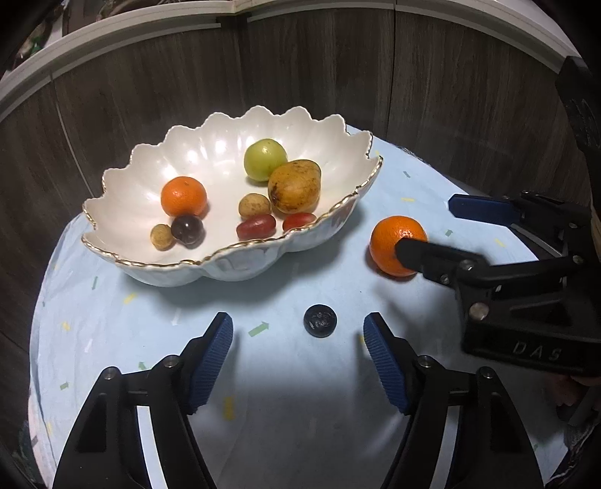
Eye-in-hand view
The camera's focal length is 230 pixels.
Q: What's the camera's distance to the small dark berry?
A) 9.2 cm
B) 13.7 cm
C) 6.1 cm
D) 20.6 cm
A: B)
Q: Say which is nearer to the lens: the light blue patterned cloth or the white scalloped bowl.
A) the light blue patterned cloth
B) the white scalloped bowl
A: A)
Q: To grasp the small dark berry, what opening width is needed?
A: 2.1 cm.
